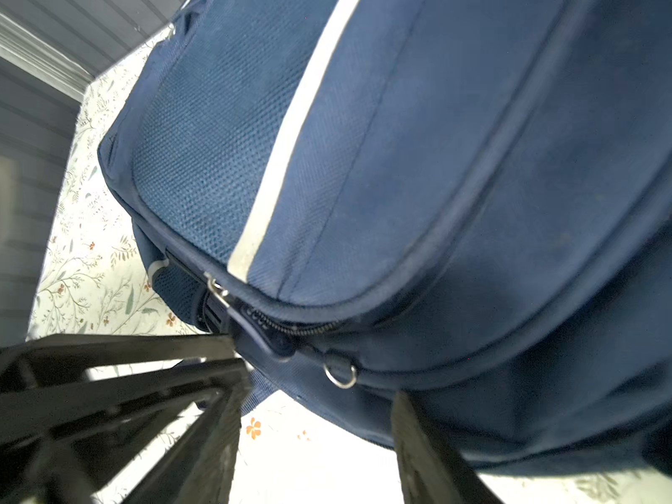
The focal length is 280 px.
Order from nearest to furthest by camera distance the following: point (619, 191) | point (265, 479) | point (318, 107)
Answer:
point (619, 191)
point (318, 107)
point (265, 479)

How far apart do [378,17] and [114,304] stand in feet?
1.374

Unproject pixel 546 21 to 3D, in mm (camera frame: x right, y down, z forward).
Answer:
(46, -48, 65)

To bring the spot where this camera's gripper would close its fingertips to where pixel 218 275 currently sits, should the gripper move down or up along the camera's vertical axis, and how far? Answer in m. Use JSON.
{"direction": "up", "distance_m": 0.040}

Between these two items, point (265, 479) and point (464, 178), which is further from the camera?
point (265, 479)

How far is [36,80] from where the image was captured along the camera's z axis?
51.3cm

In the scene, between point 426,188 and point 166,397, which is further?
point 166,397

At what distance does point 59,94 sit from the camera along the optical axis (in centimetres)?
54.6

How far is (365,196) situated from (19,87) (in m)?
0.774

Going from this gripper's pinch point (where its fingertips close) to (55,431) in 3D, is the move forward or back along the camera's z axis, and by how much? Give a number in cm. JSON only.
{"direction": "back", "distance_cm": 1.9}

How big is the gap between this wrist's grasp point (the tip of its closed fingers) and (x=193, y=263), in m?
0.070

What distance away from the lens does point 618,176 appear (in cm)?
6.7

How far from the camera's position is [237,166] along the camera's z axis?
0.340ft

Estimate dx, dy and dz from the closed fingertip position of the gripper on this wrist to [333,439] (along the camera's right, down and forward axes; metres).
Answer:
(0.004, 0.075, 0.107)

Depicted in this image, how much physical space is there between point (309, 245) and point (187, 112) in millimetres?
88

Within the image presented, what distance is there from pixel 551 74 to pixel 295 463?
0.245m

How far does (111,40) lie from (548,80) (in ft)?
2.392

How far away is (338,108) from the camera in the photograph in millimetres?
87

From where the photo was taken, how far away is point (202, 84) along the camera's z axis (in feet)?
0.401

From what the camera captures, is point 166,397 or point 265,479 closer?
point 166,397

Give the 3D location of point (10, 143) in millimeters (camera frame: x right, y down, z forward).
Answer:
(-587, -183, 469)

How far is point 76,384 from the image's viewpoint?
0.085 m

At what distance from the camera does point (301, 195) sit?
92 millimetres

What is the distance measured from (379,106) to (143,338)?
0.133 meters

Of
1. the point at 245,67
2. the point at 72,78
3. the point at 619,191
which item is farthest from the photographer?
the point at 72,78

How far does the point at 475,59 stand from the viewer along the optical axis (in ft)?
0.235

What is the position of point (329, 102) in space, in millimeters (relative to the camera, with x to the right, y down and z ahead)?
(-3, -44, 88)
